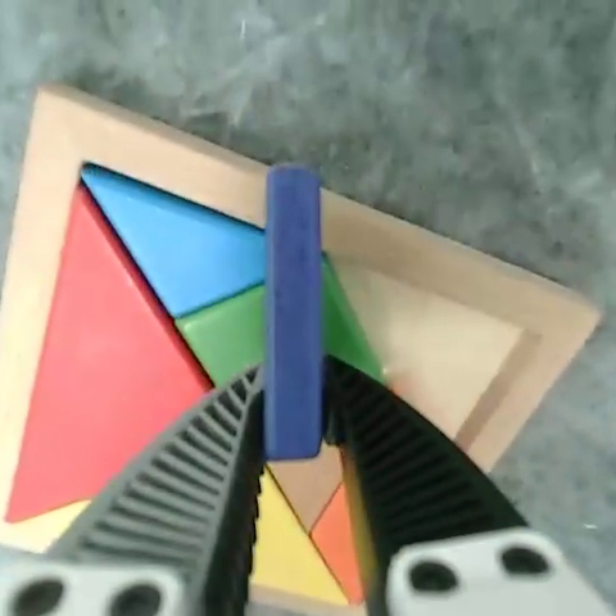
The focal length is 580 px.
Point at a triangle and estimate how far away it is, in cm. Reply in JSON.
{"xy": [198, 256], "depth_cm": 11.9}
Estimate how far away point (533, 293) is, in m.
0.13
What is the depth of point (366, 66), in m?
0.11
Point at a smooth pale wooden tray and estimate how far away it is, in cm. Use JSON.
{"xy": [471, 334], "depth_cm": 13.9}
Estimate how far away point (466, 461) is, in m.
0.10
